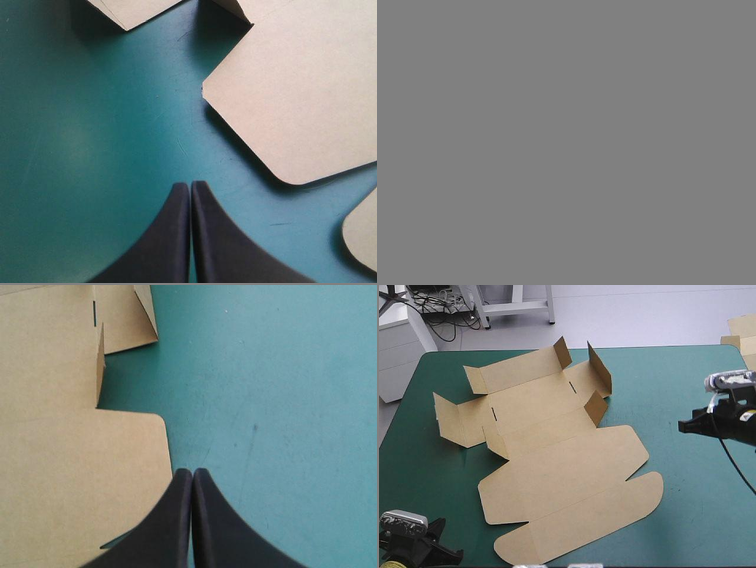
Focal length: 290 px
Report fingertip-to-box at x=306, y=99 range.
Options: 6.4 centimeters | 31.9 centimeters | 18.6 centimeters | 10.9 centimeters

18.6 centimeters

